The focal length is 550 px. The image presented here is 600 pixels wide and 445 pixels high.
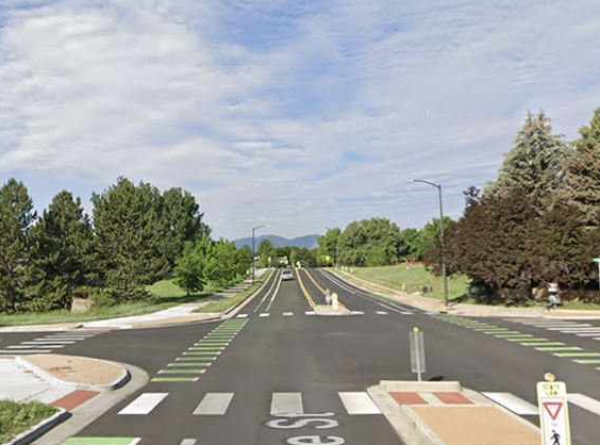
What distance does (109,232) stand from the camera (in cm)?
5356

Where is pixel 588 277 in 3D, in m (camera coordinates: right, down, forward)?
(20.70, 3.95, 37.69)

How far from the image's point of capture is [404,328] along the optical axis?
27.9 meters

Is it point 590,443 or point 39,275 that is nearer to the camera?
point 590,443

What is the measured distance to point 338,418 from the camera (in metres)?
10.9

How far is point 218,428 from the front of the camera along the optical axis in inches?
412

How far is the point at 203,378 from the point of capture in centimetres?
1583

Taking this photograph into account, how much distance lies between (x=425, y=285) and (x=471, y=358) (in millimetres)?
50448

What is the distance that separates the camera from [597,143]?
5139 cm

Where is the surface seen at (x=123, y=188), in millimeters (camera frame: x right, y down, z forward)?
(-16918, -3147, 56102)

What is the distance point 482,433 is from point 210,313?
31912 millimetres

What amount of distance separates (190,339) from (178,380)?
10.2 m

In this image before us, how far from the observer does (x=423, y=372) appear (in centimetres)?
1465

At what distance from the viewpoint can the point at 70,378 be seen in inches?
623

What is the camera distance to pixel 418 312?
38811 mm

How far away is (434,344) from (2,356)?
16521mm

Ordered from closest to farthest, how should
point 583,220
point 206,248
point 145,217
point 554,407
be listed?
point 554,407 < point 583,220 < point 145,217 < point 206,248

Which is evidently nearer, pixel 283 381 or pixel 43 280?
pixel 283 381

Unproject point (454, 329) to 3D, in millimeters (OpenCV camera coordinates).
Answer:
(7873, 5450, 27255)

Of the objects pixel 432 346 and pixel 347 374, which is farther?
pixel 432 346

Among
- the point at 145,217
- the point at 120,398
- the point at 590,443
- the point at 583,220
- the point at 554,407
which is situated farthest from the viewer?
the point at 145,217

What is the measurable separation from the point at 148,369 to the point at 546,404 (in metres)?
13.9

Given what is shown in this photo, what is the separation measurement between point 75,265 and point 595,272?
41.8 meters
